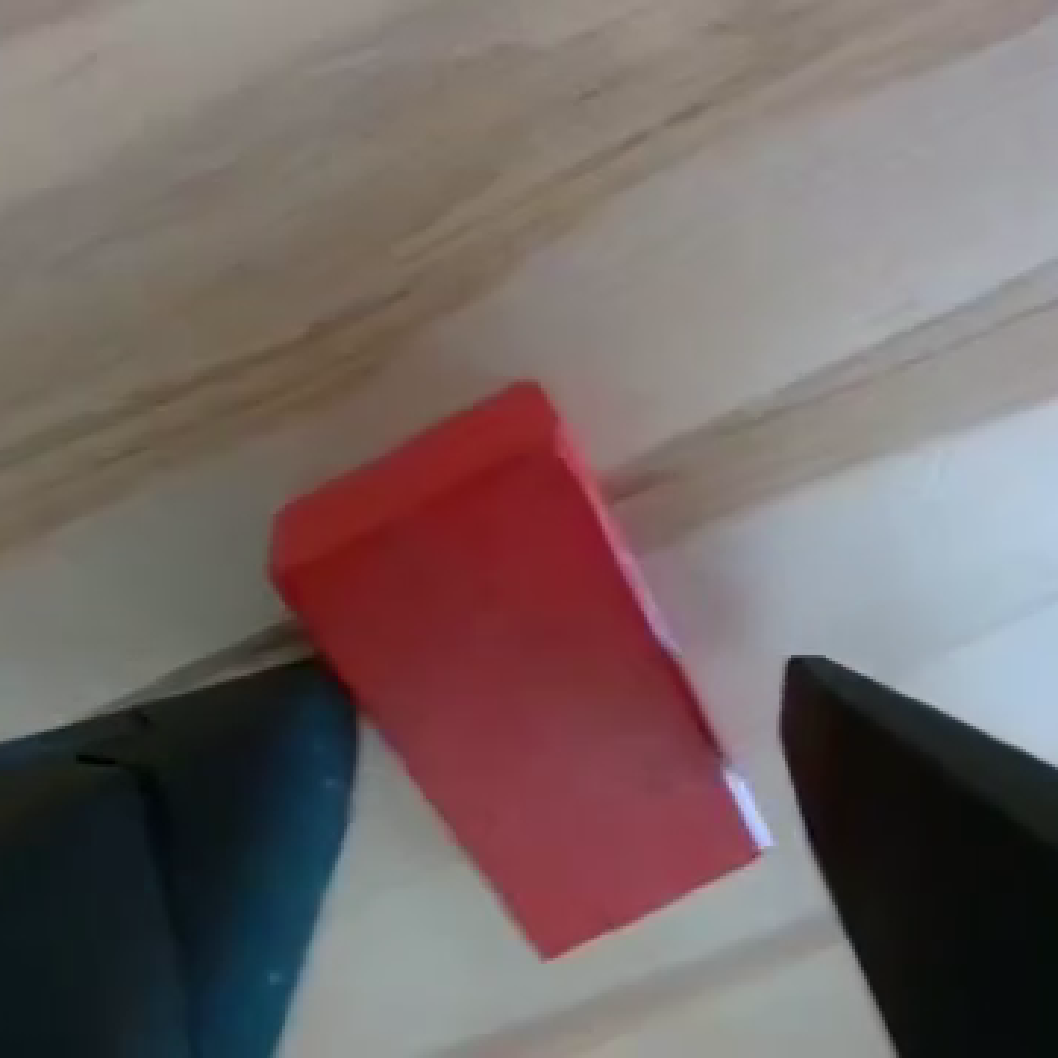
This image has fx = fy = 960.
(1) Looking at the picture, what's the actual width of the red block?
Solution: 3.0 centimeters
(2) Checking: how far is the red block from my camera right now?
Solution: 9.7 centimeters
